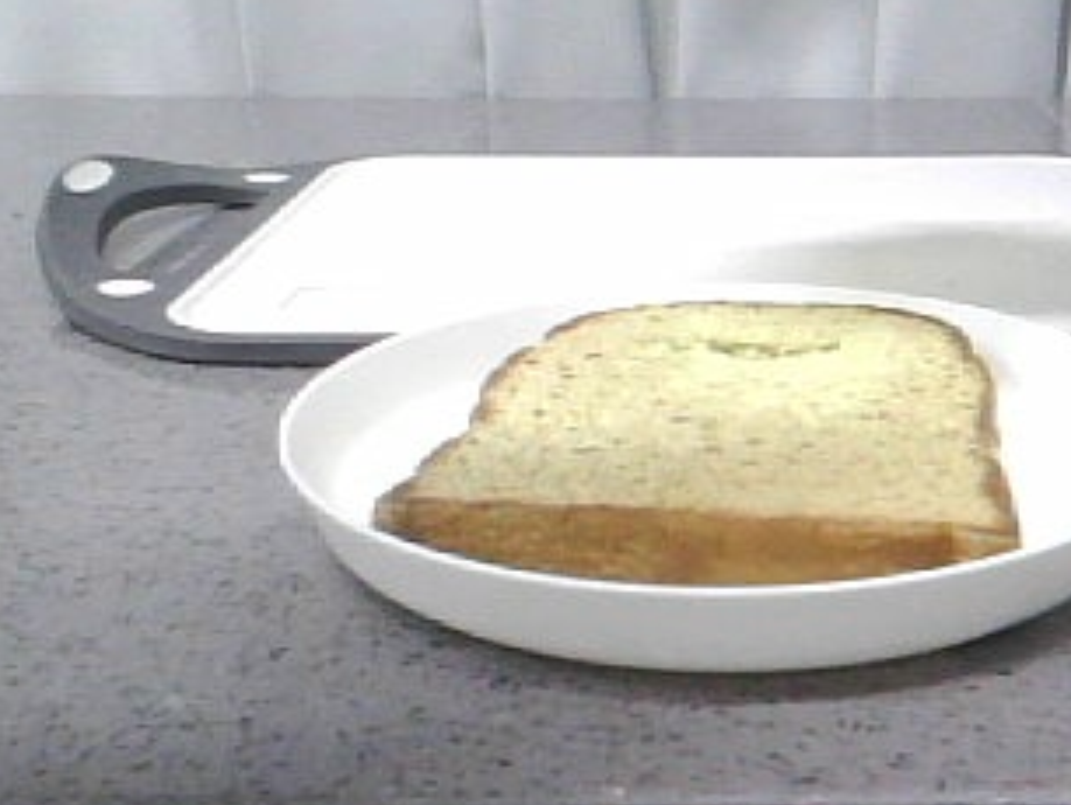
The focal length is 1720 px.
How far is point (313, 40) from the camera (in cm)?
83.3
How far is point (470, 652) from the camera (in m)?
0.302
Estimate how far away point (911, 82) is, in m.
0.840
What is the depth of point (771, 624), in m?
0.278
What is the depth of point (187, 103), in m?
0.855
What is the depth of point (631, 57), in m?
0.840
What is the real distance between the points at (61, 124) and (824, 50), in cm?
38.2
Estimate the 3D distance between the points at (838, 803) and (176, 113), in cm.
71.9
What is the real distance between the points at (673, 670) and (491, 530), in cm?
4.6
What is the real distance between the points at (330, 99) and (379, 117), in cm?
2.5
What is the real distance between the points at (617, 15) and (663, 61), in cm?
3.6
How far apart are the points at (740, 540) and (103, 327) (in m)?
0.254
